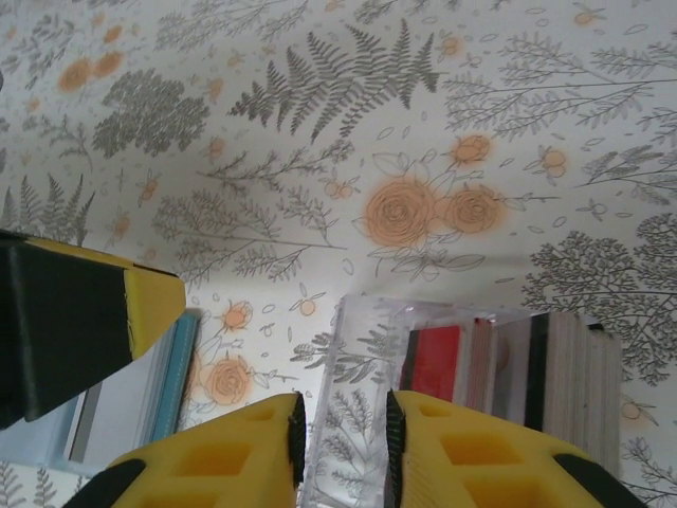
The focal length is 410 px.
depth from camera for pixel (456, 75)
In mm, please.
264mm
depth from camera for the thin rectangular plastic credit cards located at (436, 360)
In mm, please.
159mm
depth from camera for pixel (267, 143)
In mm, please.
295mm
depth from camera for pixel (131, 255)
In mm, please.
302mm
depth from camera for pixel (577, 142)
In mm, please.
226mm
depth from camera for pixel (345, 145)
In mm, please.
273mm
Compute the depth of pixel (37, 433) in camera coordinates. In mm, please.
262mm
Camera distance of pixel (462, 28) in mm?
274mm
